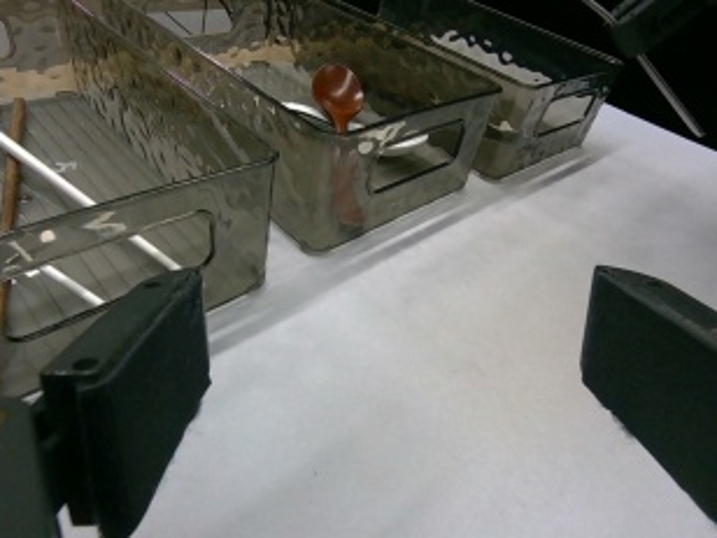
<question>Grasp planning: width of the wooden spoon at (336, 89) in m? Leave out the unit.</question>
<answer>0.034</answer>
<question>I'd like the distance from the camera to the wooden spoon at (336, 89). Measure in m. Leave out the unit.</question>
<answer>0.383</answer>
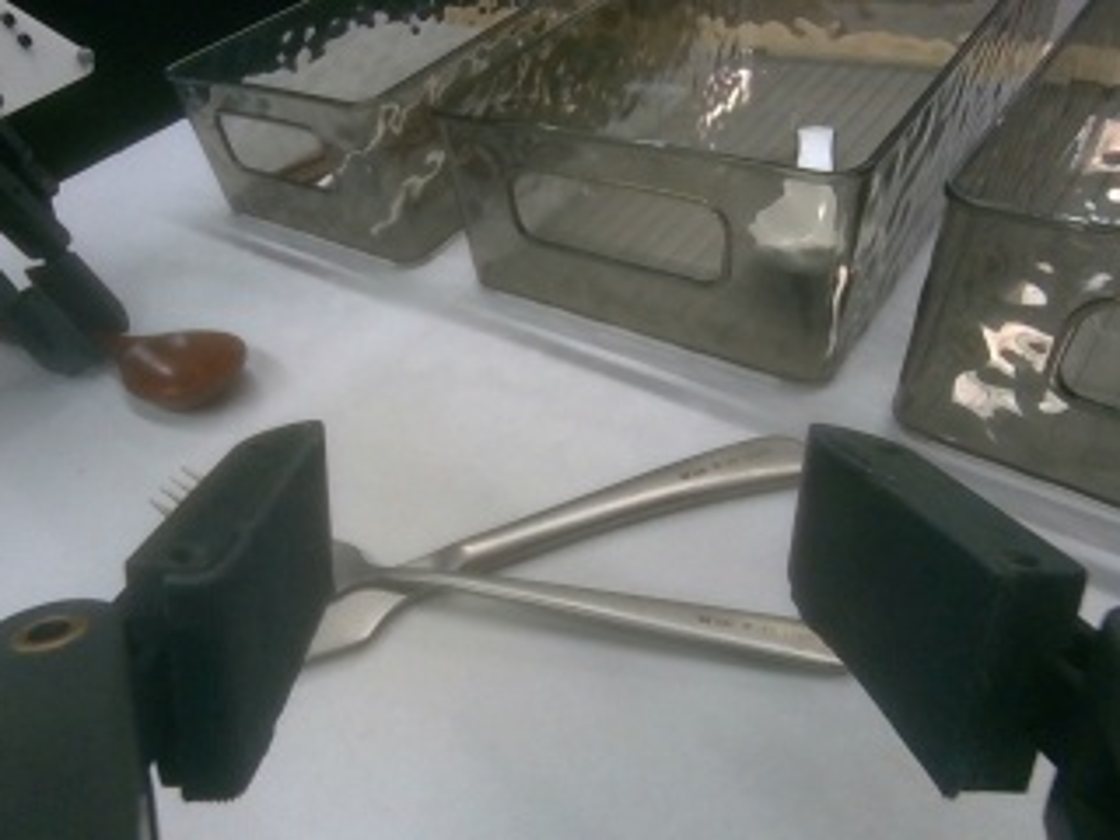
<question>I'd like the distance from the camera to the brown spoon. Measure in m. Leave out the unit.</question>
<answer>0.293</answer>
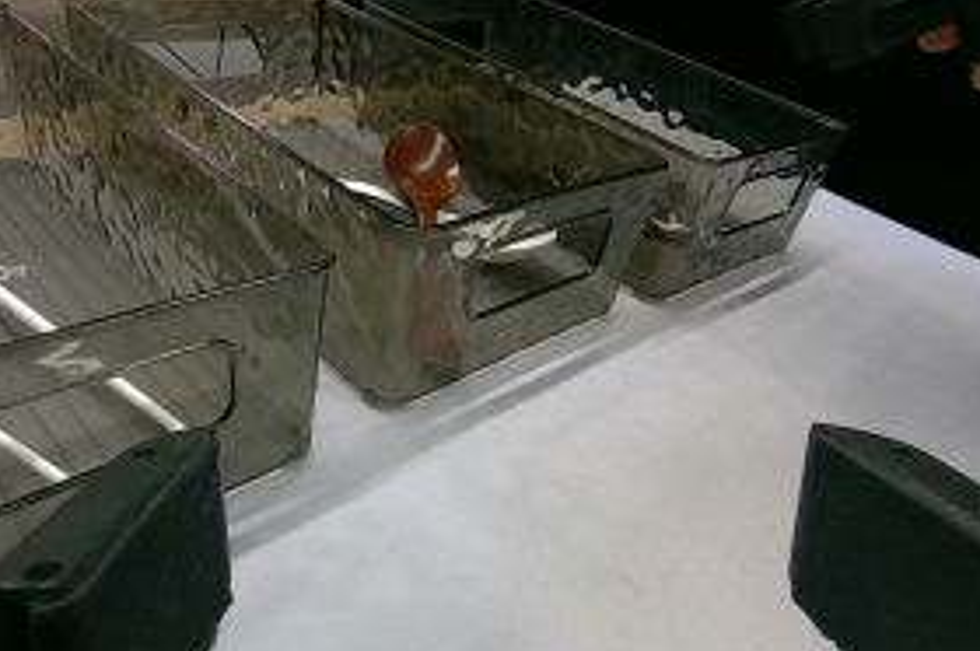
<question>I'd like the distance from the camera to the wooden spoon at (421, 166). Measure in m. Leave out the unit.</question>
<answer>0.382</answer>
